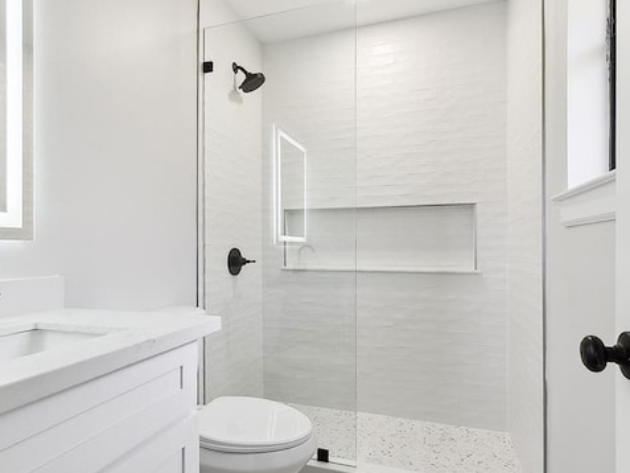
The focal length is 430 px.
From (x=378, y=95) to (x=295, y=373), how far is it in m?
1.78

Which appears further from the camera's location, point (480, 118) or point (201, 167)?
point (480, 118)

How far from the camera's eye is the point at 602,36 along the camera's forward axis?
4.54 ft

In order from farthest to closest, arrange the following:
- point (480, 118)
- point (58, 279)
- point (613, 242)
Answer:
point (480, 118)
point (58, 279)
point (613, 242)

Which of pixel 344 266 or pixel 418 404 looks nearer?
pixel 344 266

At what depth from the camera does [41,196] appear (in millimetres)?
1303

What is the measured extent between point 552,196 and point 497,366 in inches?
52.3

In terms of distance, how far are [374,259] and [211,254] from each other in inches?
43.3

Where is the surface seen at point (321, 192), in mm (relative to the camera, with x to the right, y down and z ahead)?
(31, -223, 2186)

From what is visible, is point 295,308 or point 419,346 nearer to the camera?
point 295,308

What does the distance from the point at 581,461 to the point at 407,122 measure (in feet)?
6.55

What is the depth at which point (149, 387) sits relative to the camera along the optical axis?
851 mm

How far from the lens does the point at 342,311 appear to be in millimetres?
2150

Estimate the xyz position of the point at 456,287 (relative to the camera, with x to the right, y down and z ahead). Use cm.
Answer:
(85, 31, 263)

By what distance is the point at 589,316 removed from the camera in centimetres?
124

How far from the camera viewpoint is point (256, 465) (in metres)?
1.40

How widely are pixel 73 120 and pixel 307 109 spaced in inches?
44.4

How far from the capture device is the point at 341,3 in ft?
6.96

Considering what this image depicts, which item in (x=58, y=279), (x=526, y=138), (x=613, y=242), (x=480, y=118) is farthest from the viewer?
(x=480, y=118)

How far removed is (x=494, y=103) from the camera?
102 inches

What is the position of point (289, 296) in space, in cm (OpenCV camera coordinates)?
(-13, 31, 220)

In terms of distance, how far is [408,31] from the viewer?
2.72 meters

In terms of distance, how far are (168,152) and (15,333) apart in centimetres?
114
